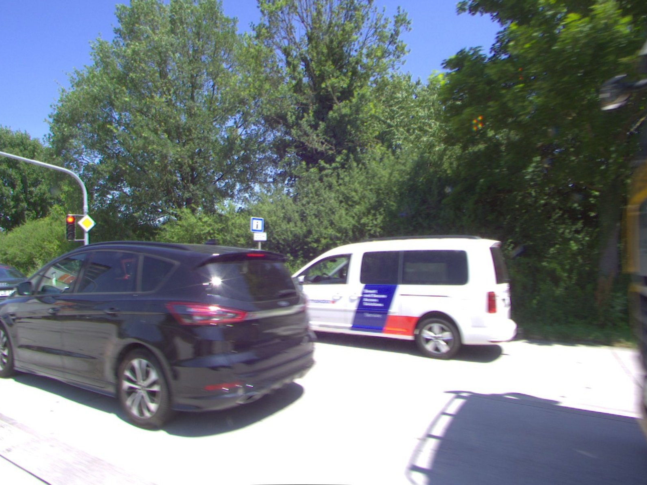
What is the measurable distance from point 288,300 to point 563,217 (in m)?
12.6

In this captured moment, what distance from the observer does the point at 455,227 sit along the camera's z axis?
42.9ft

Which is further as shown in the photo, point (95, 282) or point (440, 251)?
point (440, 251)

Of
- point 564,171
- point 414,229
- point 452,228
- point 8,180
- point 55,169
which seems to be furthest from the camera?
point 8,180

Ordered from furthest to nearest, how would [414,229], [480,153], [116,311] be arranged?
[414,229], [480,153], [116,311]

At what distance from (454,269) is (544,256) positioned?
22.5 ft

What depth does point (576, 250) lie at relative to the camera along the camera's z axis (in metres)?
11.6

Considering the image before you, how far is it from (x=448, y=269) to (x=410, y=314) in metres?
0.91

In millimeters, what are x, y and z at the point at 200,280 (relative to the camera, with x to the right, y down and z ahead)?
(-1054, 310, 3330)

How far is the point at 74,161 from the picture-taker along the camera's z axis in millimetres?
19203

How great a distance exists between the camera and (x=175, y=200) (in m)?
21.5

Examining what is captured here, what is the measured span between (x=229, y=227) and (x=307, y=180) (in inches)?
154

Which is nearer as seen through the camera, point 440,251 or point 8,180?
point 440,251

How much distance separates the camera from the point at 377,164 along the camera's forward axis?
18214mm

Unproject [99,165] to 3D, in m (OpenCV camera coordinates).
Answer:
(-12.57, -4.16, 21.66)

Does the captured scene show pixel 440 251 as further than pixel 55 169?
No

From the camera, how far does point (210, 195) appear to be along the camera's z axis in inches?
824

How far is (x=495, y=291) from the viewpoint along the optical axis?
589 centimetres

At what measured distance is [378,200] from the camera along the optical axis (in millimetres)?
14469

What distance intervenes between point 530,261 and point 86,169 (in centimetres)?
1938

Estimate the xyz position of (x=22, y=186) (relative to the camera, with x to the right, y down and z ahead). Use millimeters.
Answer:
(-28125, -5084, 35561)

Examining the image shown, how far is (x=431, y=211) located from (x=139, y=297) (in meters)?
11.3

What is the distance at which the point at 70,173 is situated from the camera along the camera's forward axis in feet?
62.7
